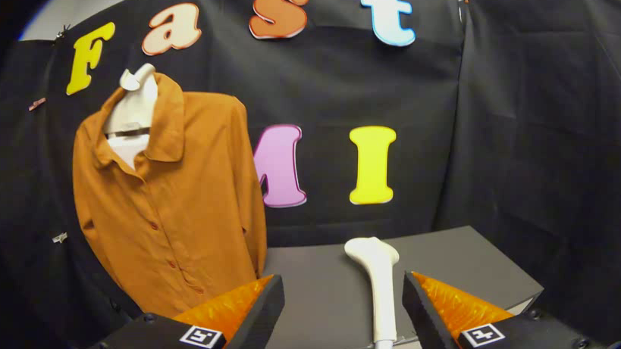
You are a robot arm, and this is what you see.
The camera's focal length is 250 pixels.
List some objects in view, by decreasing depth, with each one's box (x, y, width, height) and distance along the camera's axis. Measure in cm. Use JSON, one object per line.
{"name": "yellow letter", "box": [350, 126, 47, 79], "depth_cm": 86.2}
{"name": "pink letter M", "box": [254, 124, 52, 83], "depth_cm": 78.4}
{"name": "brown shirt", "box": [72, 73, 194, 244], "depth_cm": 35.8}

